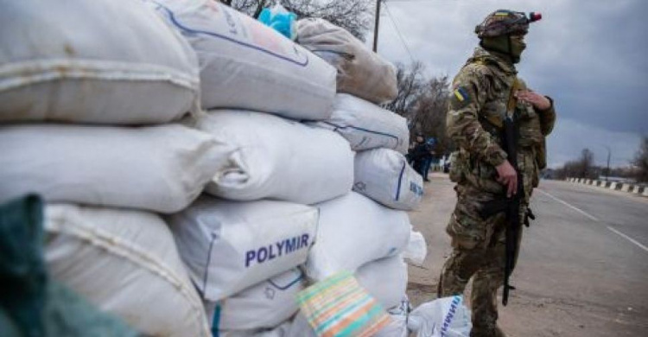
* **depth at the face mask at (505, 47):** 3.60 m
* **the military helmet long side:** 0.34 m
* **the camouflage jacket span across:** 0.53 m
